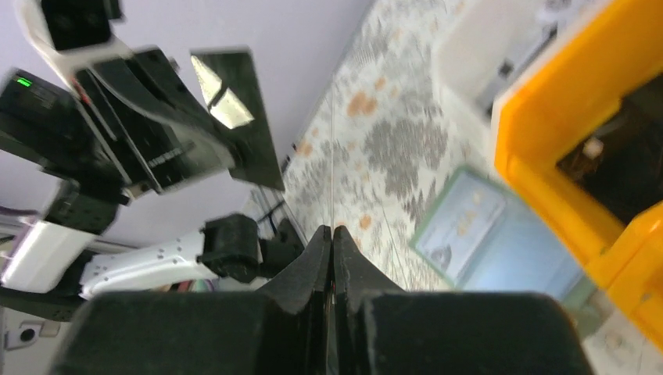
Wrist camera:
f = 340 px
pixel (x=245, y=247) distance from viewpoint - 0.465 m
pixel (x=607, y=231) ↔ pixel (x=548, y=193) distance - 0.040 m
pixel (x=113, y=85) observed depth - 0.224 m
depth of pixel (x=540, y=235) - 0.270 m
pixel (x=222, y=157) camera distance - 0.218 m
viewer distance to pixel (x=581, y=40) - 0.213 m
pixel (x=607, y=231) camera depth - 0.212 m
